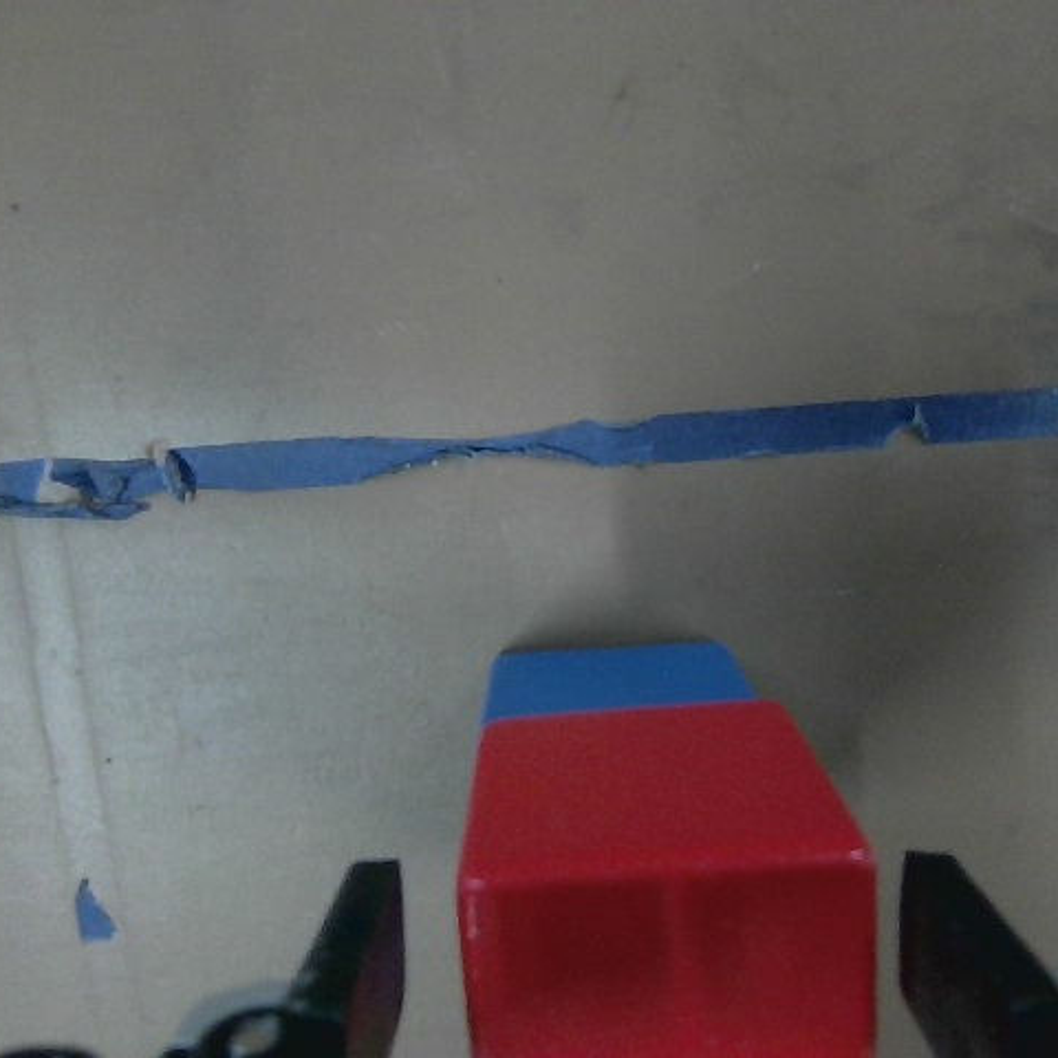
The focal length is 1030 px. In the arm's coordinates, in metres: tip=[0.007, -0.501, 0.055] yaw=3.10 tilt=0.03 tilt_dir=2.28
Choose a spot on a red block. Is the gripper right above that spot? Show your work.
Red block: at (668, 880)
Spot straight below the gripper: (648, 898)
Error right in the image ≈ 0.000 m
Error up in the image ≈ 0.020 m
Image right, in the arm's axes = (cos(yaw), sin(yaw)) = (cos(3.10), sin(3.10)) = (-0.999, 0.042)
Image up, in the arm's axes = (-sin(yaw), cos(yaw)) = (-0.042, -0.999)
Move = error right * image right + error up * image up = 0.000 * (-0.999, 0.042) + 0.020 * (-0.042, -0.999) = (-0.001, -0.020) m
New position = tip + move = (0.007, -0.501) + (-0.001, -0.020) = (0.006, -0.521) m
Length of the move = sqrt((-0.001)^2 + (-0.020)^2) = 0.02002 m
Lined up (within 0.02 m)? 0.02002 >= 0.02, so no
